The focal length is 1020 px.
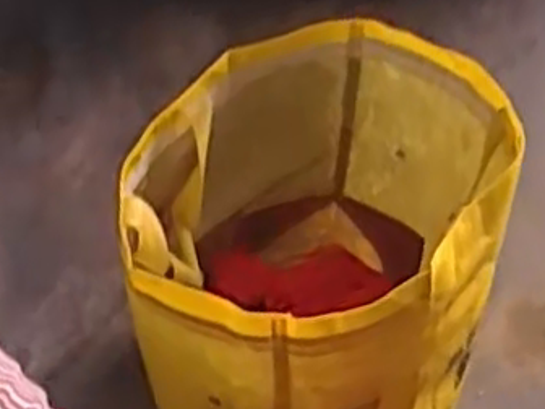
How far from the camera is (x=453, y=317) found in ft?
2.014

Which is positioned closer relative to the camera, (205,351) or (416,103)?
(205,351)

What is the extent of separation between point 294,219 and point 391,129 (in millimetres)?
133

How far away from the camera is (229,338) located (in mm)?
556

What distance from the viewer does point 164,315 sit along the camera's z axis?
22.58 inches

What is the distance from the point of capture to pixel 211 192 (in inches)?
29.14

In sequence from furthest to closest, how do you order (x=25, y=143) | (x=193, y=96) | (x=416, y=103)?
(x=25, y=143) > (x=416, y=103) > (x=193, y=96)

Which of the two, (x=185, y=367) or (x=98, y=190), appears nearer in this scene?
(x=185, y=367)

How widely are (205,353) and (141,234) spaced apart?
0.078 meters

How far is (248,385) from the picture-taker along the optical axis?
0.582m

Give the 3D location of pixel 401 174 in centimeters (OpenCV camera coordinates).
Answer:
(9.8, -2.3, 77.3)

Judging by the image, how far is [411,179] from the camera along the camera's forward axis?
764 mm

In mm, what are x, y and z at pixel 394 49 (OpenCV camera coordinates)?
(83, -105, 692)

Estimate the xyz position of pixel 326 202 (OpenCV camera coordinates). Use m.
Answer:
(0.044, -0.002, 0.829)

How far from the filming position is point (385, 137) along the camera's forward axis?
756 millimetres

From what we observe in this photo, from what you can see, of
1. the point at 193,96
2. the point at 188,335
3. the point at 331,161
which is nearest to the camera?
the point at 188,335

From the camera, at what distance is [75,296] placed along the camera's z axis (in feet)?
2.759

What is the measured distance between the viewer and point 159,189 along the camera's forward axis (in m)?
0.683

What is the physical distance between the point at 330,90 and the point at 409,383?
0.228 metres

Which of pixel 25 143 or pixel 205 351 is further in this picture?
pixel 25 143

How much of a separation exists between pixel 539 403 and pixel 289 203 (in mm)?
258

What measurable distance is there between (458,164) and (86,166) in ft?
1.101

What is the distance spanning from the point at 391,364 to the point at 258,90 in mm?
228
